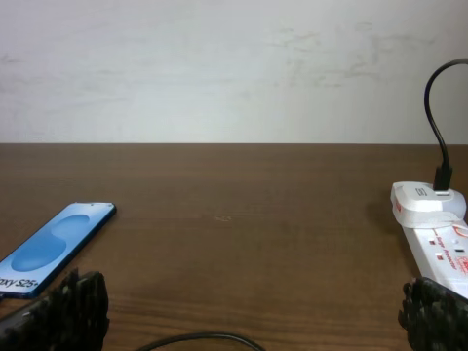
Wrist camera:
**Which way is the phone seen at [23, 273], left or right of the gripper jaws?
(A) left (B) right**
A

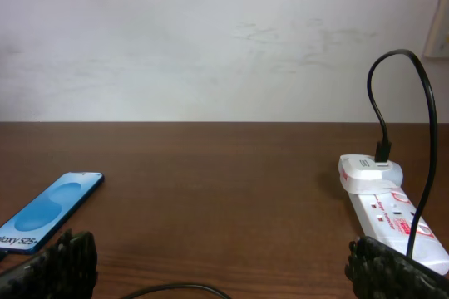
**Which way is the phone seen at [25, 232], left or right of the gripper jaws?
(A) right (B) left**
B

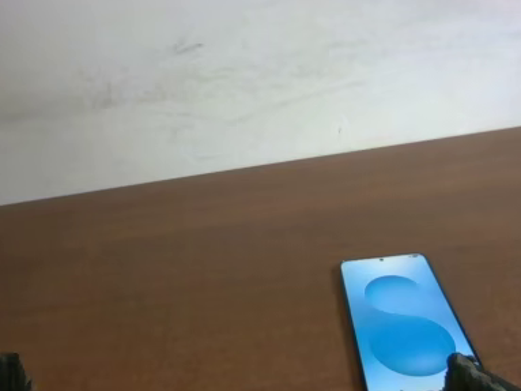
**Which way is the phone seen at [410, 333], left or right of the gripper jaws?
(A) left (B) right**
B

